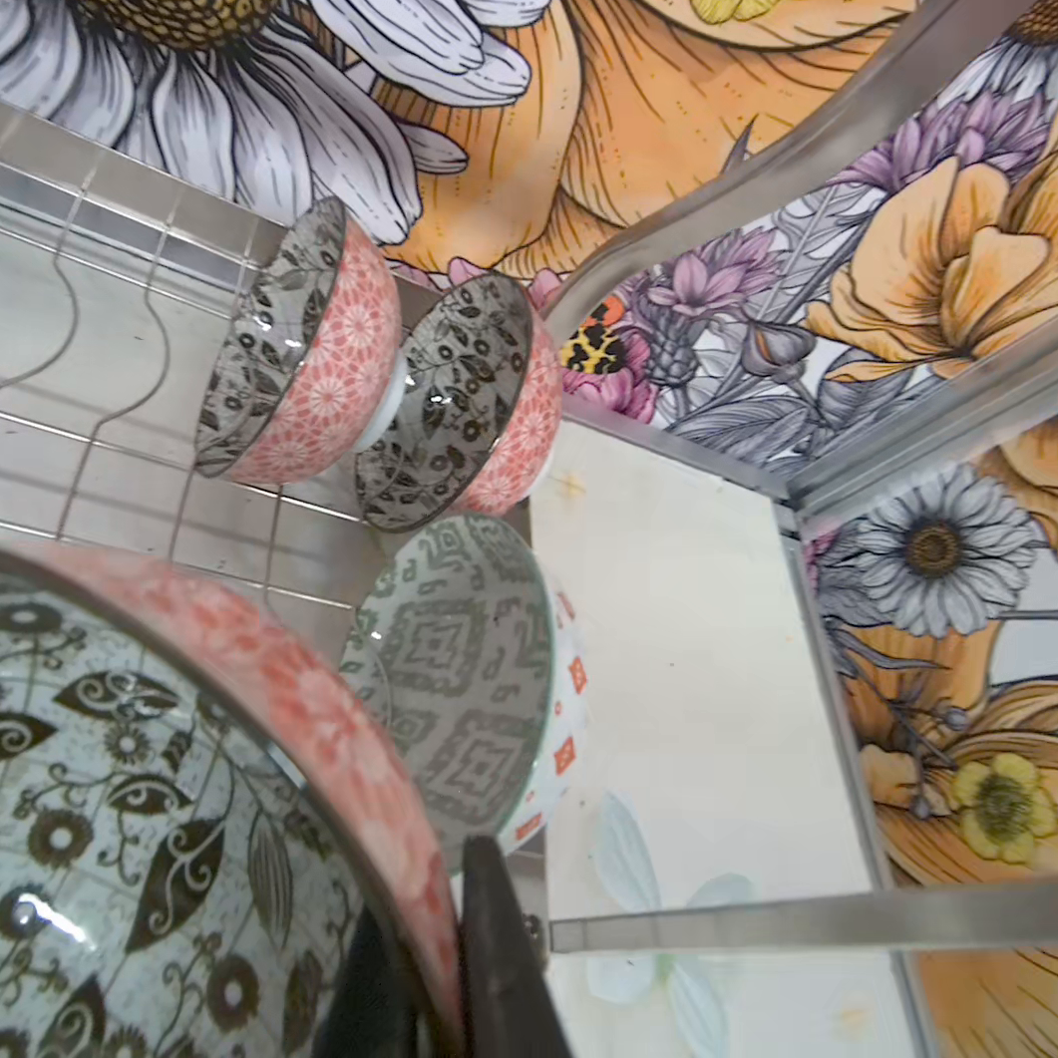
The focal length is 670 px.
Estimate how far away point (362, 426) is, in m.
0.257
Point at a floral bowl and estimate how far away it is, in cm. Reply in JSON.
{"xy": [309, 370], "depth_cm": 22.8}
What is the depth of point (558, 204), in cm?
38.3
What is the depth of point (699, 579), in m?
0.455
